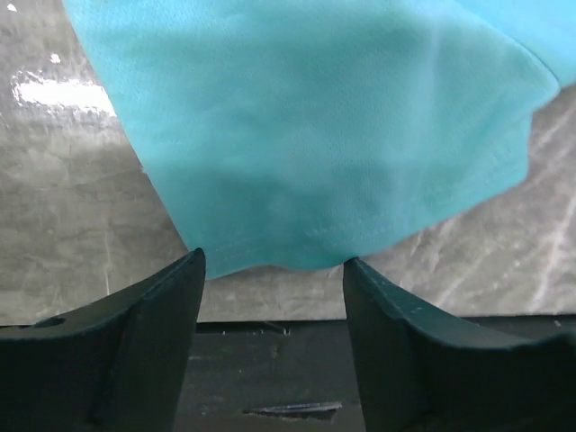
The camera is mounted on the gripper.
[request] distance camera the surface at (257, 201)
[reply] Roughly 14.2 centimetres from the viewpoint.
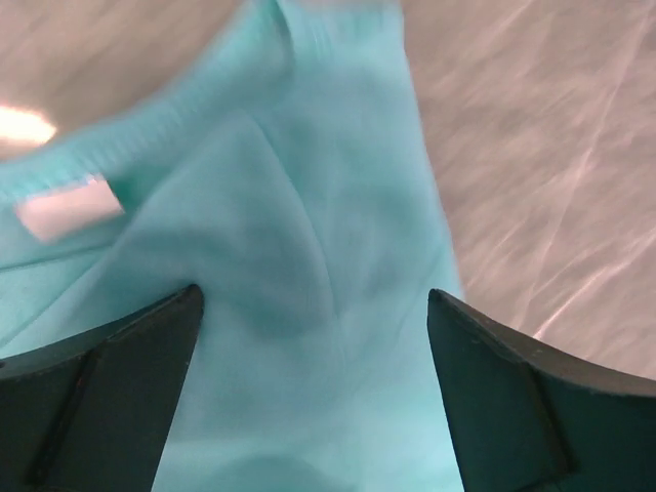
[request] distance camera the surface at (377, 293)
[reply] Roughly 18.8 centimetres from the viewpoint.
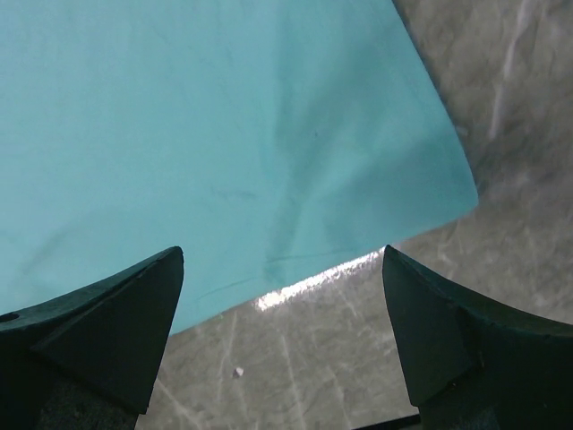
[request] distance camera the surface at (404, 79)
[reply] Roughly 18.4 centimetres from the viewpoint.
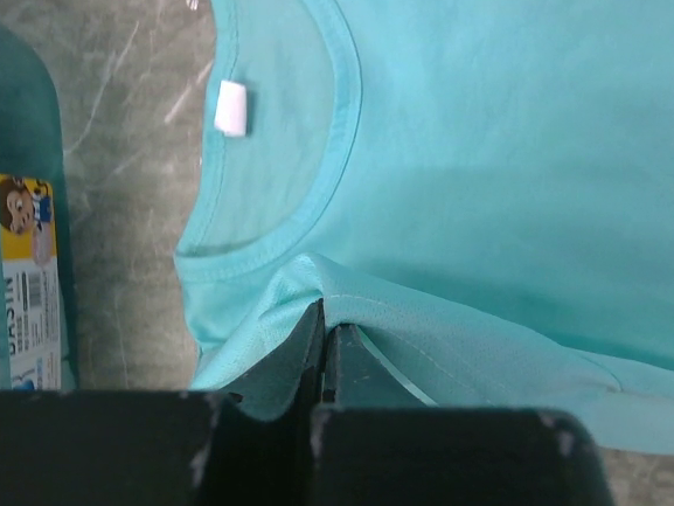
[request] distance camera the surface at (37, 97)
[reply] Roughly 27.0 centimetres from the viewpoint.
